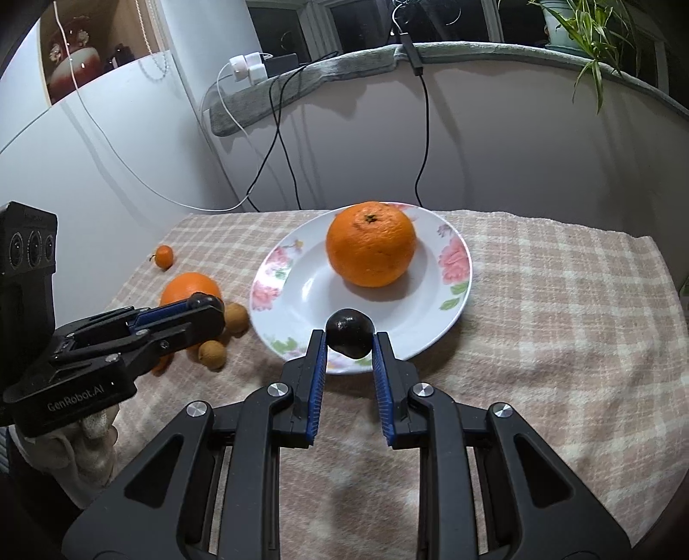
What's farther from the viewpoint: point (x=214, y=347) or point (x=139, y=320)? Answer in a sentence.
The farther one is point (x=214, y=347).
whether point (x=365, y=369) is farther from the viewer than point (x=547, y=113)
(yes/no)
No.
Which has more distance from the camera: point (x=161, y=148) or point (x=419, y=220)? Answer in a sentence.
That's point (x=161, y=148).
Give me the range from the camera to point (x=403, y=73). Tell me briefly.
About 29.9 centimeters.
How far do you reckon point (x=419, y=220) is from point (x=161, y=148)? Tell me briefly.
Straight line: 53.7 centimeters.
